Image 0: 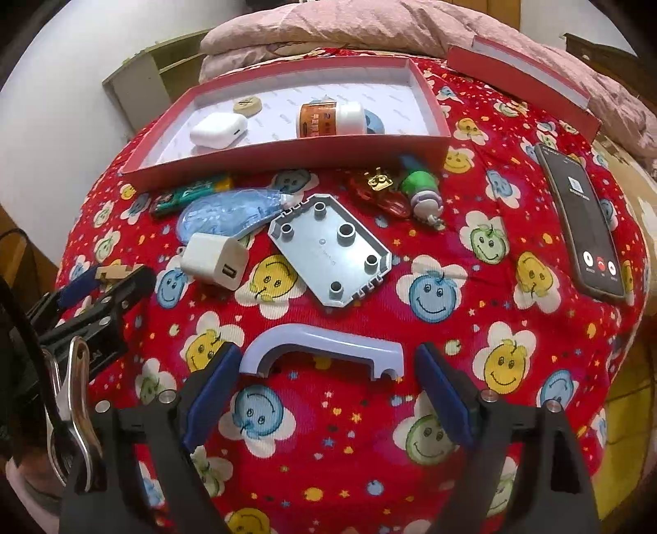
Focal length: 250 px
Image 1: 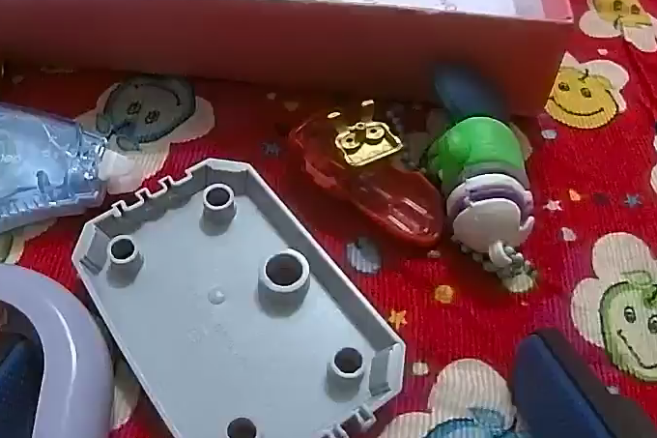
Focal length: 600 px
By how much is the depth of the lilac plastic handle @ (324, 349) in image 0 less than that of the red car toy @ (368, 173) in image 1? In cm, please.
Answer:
2.5 cm
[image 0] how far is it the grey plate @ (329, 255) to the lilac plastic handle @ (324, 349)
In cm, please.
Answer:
5.4 cm
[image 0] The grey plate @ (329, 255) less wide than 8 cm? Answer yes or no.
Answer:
yes
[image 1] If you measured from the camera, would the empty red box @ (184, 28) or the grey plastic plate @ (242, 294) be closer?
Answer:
the grey plastic plate
